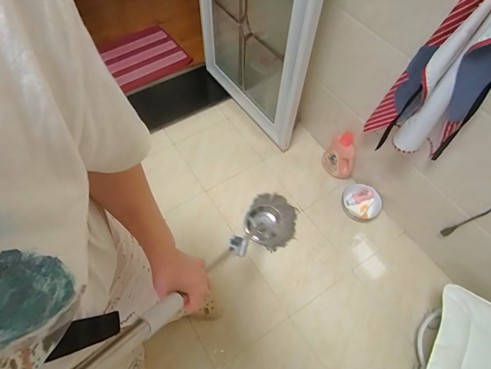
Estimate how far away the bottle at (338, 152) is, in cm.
138.2
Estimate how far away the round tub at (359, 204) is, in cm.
135.0
